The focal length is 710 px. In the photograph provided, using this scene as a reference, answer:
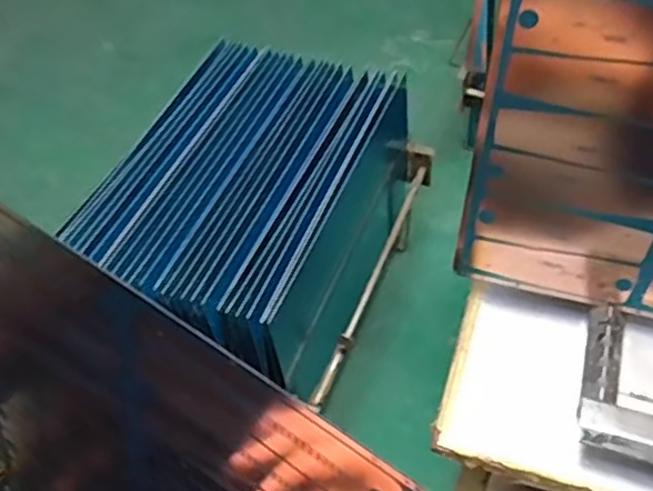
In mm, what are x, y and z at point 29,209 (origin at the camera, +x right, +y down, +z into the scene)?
(-605, -73, 1430)

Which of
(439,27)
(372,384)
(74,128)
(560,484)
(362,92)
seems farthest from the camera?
(439,27)

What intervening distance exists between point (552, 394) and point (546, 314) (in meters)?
0.072

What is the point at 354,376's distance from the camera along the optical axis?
1198mm

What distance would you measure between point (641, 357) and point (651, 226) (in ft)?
0.367

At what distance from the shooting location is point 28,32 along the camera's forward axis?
1788mm

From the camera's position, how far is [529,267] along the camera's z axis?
59.6 centimetres

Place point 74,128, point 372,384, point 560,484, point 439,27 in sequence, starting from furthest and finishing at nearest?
1. point 439,27
2. point 74,128
3. point 372,384
4. point 560,484

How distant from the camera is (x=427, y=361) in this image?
4.033ft

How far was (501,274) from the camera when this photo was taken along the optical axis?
0.612 meters

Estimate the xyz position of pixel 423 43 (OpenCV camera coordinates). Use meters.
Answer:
(0.237, -0.491, 1.720)

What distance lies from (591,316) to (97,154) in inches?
46.12

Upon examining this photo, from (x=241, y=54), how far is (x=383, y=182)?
1.028ft

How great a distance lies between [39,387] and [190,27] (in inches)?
52.04

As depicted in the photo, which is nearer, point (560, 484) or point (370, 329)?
point (560, 484)

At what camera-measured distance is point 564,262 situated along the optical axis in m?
0.585

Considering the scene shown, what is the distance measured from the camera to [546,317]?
0.615 m

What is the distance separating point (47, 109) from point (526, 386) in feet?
4.495

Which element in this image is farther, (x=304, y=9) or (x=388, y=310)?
(x=304, y=9)

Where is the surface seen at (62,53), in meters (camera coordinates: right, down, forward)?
(-0.654, -0.475, 1.742)

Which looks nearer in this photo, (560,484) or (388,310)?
(560,484)

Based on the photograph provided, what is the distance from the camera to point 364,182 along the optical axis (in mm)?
1160

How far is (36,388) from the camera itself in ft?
2.263
